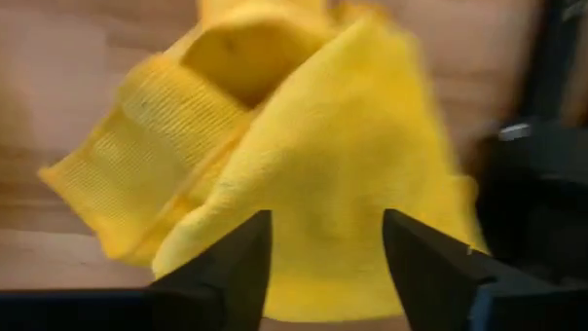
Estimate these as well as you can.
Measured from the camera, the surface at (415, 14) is 19 cm away.
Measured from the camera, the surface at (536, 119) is 19 cm away.
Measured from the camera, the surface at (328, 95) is 12 cm away.
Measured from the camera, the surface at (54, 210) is 20 cm away.
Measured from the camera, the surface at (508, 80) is 20 cm away.
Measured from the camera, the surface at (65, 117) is 19 cm away.
